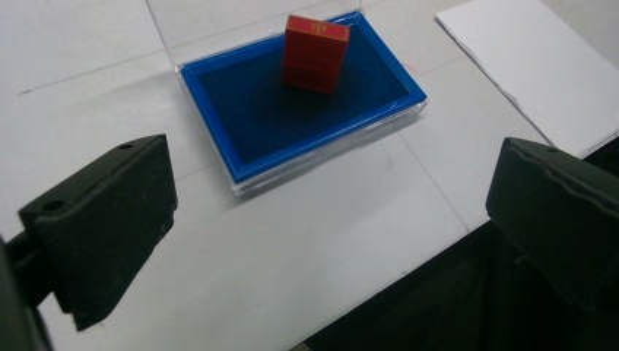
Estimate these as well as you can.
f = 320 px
Operator: Range to point (375, 328)? Give it in meters.
Robot: About 0.160 m.
Operator: How far is point (403, 47) from me, looking through this camera? Give it in meters.
Robot: About 0.239 m.
Operator: Find the distance between point (403, 47) and point (443, 275). Give it in meters.
Robot: About 0.165 m.
Operator: Measure point (215, 76) to point (365, 57), straight line. Give it in meters.
Robot: About 0.099 m.
Operator: Give me the range from the camera to point (365, 57). Give it in meters.
Robot: About 0.212 m.
Operator: depth from camera for point (215, 76)
Give it in meters.
Robot: About 0.191 m.
Operator: does point (184, 268) exceed 0.4 m in distance from the camera
(yes/no)
Robot: No.
Operator: What distance is point (443, 275) from the camera at? Give it in meters.
Robot: About 0.176 m.
